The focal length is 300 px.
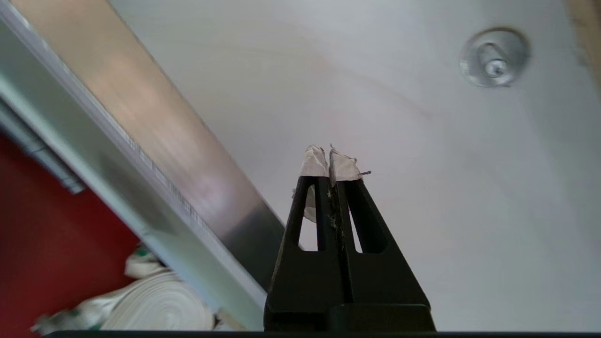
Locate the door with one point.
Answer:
(155, 141)

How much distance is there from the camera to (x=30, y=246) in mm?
585

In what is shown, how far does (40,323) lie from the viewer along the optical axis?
0.56 m

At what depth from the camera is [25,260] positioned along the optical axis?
0.58 metres

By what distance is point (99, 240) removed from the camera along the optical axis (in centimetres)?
66.4

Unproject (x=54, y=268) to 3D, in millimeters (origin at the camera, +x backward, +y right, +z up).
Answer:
(-604, -500, -192)

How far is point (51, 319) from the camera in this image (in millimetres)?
551

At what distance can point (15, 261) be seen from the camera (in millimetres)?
567

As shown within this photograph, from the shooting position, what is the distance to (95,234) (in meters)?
0.66

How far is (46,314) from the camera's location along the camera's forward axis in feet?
1.91
